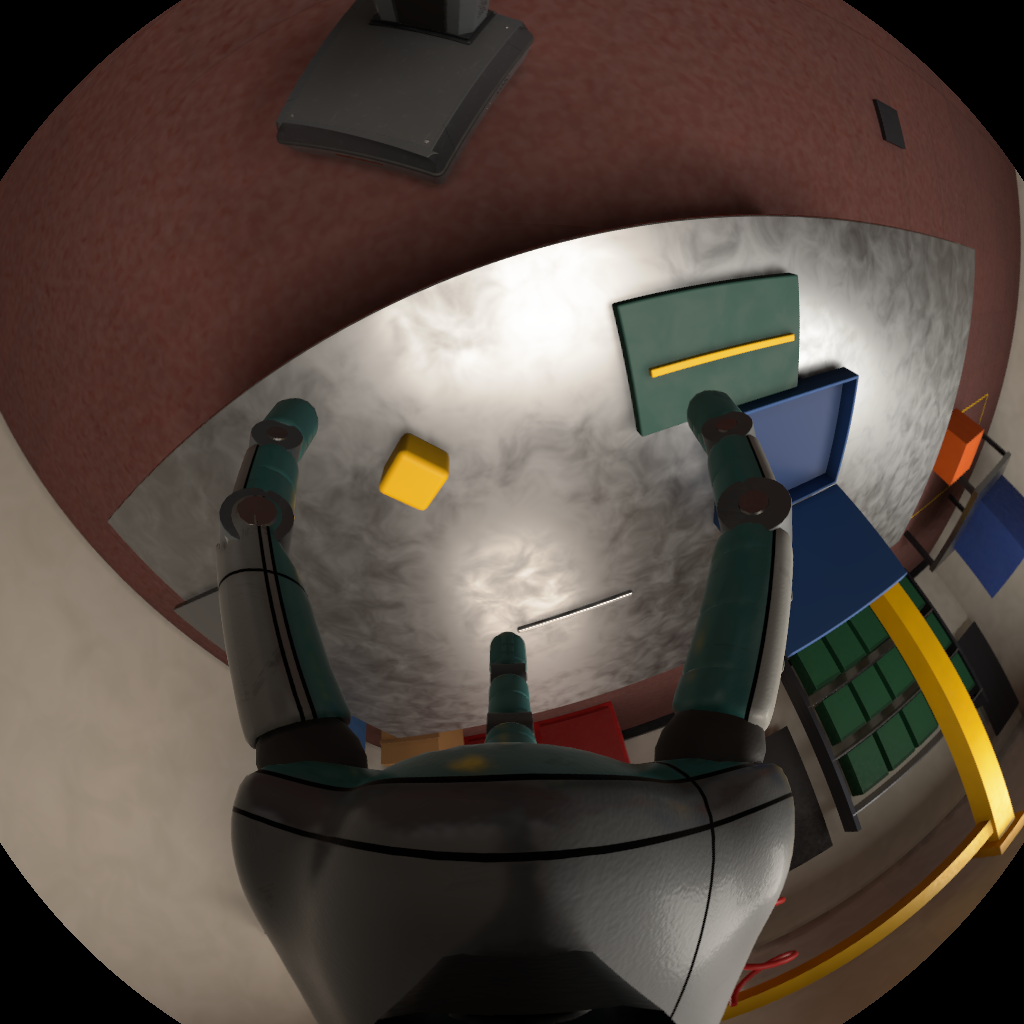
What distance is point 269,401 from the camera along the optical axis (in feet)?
1.082

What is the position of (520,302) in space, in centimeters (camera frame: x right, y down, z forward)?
(0.8, -20.1, 31.3)

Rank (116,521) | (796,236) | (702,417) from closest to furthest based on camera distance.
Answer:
(702,417)
(796,236)
(116,521)

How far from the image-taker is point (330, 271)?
838mm

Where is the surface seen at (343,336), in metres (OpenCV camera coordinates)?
(-0.165, -0.172, 0.306)

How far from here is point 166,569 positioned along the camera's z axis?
0.451m

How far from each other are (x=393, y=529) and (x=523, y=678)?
0.357 meters

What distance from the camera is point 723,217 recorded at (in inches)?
10.13

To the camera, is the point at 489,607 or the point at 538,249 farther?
the point at 489,607

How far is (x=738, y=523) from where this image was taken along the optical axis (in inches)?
2.60

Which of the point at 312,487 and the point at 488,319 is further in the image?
the point at 312,487

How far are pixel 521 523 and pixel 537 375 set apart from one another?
202 mm

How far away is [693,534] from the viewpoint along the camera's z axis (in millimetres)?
560

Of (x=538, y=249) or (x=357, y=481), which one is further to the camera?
(x=357, y=481)

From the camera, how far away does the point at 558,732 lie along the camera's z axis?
310.9 centimetres

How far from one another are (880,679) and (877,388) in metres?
5.185

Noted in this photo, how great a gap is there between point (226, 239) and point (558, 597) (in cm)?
138.9

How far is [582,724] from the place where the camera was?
10.154 ft

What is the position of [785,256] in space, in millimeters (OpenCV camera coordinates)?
(332, -310, 280)

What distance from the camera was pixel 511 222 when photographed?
0.834 m

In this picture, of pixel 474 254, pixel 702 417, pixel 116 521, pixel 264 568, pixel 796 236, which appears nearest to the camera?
pixel 264 568

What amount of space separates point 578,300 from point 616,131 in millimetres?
1017

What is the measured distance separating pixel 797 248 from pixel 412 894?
566mm
